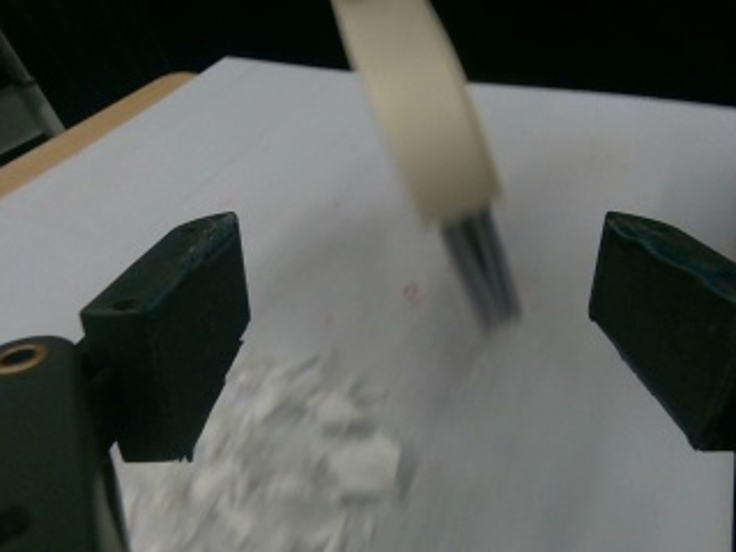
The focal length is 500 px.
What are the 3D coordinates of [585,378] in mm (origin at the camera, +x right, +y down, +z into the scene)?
(97, 45, 217)

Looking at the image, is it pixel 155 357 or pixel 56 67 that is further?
pixel 56 67

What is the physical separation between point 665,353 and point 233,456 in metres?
0.182

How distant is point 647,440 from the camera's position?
19.2cm

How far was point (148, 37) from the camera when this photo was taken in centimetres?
151.1

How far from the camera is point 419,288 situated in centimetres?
27.0

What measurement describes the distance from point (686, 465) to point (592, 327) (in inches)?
2.85

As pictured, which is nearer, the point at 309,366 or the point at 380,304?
the point at 309,366

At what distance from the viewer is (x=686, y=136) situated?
1.143 ft

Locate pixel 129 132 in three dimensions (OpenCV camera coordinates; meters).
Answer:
(-0.219, -0.133, 0.467)

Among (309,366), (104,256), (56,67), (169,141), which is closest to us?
(309,366)

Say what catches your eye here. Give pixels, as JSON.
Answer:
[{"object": "brush", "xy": [428, 109]}]

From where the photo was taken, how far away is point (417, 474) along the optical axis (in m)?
0.195

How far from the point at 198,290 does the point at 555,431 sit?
0.166 metres

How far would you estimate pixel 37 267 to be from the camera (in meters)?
0.330

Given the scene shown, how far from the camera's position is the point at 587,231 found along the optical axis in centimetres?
28.8

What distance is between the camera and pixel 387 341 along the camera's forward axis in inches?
9.70

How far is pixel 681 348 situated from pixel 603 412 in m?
0.147
